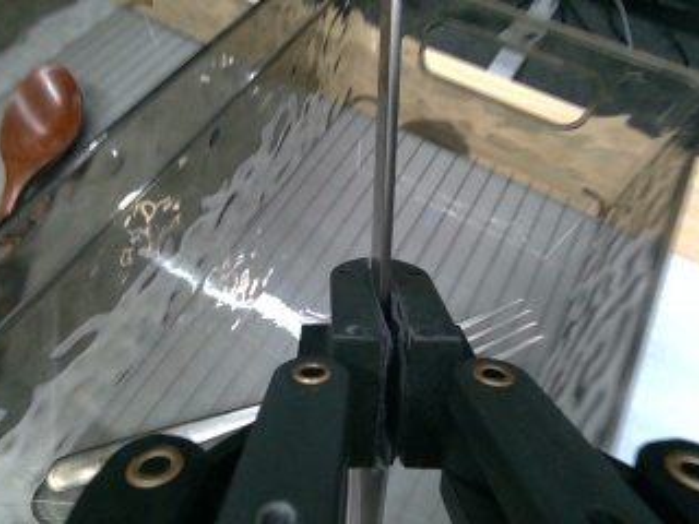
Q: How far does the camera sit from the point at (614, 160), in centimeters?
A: 22.7
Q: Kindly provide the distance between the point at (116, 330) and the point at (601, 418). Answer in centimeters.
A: 18.2
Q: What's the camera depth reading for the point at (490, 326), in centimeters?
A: 21.4
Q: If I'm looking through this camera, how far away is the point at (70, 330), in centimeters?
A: 18.5
